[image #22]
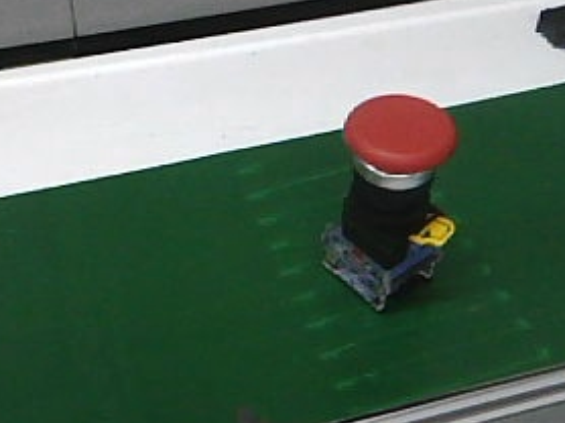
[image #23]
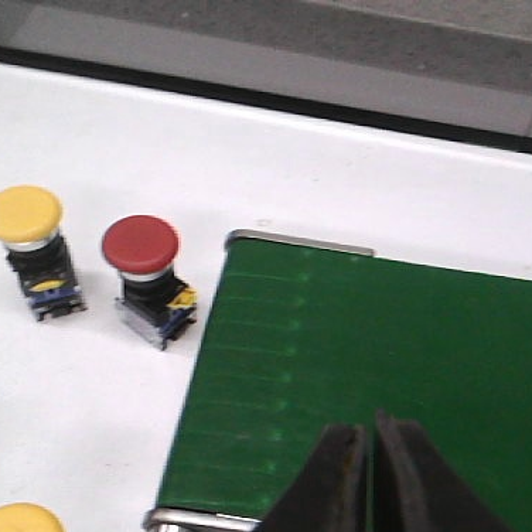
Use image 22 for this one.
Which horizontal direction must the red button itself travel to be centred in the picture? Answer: left
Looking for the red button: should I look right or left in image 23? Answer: left
